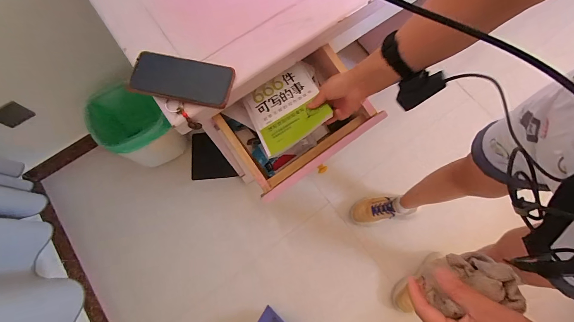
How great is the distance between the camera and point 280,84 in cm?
58.9

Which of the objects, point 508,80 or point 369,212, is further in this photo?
point 369,212

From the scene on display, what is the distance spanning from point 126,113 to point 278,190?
763mm

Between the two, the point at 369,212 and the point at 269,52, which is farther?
the point at 369,212

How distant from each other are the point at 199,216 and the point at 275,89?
0.976m

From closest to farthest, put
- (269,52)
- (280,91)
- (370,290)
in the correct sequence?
1. (269,52)
2. (280,91)
3. (370,290)

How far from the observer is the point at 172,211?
1389mm

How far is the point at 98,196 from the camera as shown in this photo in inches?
50.71

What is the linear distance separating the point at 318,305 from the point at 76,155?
1180 millimetres

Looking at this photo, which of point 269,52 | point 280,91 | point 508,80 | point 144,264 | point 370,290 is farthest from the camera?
point 144,264

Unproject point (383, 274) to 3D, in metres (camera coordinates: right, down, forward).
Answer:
(0.367, 0.431, 1.103)

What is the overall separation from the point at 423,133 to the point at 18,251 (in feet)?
4.655

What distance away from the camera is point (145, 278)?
1206 mm

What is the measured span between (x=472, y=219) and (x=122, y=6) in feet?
4.110

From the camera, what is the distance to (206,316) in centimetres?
107.7

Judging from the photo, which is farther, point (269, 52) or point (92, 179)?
point (92, 179)

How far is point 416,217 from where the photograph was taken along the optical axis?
1140 mm

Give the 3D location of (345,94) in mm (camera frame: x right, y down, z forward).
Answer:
(101, -113, 496)

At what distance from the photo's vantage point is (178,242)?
1.320m

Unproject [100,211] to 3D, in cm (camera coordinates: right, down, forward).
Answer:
(-82.2, 22.2, 128.2)

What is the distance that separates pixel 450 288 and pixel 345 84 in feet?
1.080

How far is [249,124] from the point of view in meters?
0.610

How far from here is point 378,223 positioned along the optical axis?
1150 mm
